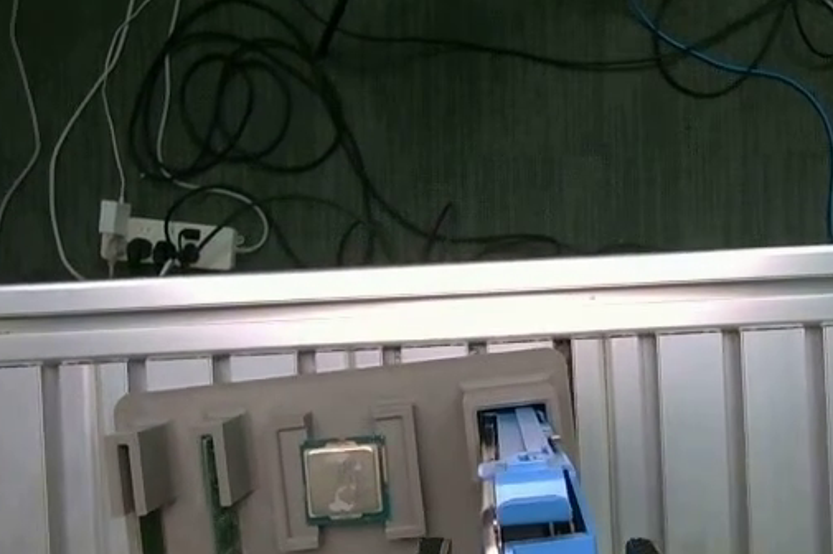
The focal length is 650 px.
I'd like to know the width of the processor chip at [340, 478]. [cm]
3.6
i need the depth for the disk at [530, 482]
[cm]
15.8
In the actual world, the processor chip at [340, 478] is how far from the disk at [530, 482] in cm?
15.2
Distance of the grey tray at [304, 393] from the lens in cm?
29.7
